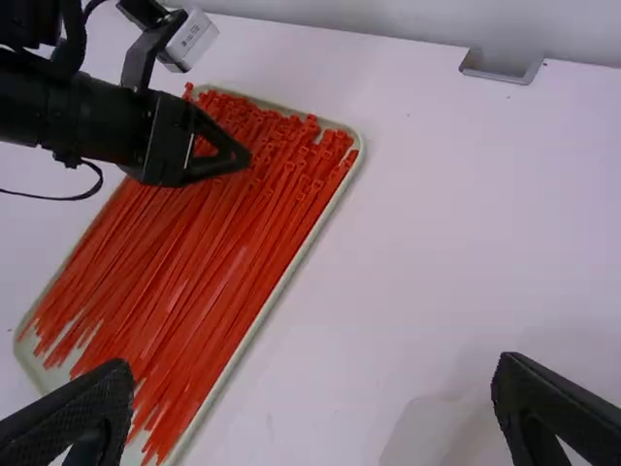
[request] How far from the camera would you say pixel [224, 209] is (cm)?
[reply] It's 37.5 cm away.
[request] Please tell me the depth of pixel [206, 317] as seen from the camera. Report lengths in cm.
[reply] Estimated at 33.9 cm.
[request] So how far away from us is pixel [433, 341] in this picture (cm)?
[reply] About 27.2 cm.
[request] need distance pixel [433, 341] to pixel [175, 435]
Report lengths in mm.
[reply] Best guess: 221 mm.
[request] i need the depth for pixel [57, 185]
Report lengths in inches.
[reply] Somewhere near 20.2 in.
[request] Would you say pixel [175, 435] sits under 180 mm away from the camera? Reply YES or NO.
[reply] NO.
